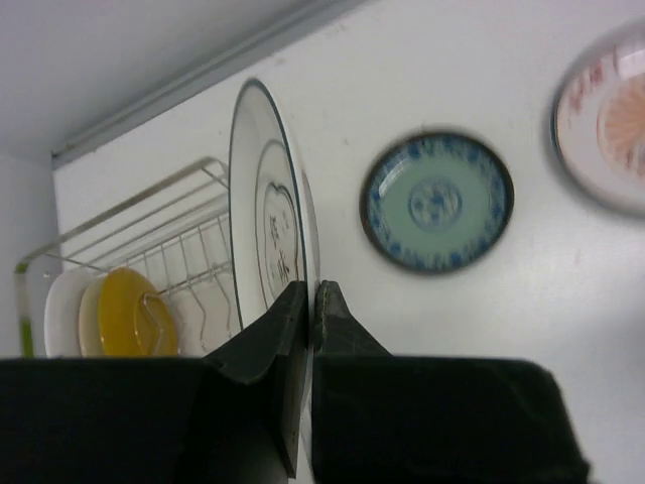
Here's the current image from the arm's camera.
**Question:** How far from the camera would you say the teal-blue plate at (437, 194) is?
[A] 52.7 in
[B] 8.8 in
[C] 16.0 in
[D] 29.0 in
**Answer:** C

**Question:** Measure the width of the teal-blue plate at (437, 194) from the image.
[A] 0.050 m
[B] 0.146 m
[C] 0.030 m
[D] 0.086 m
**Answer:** B

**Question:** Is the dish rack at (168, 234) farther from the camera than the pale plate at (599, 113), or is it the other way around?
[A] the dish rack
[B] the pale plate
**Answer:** A

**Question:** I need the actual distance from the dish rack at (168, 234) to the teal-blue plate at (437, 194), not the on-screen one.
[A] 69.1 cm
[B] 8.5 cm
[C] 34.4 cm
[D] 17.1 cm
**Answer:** C

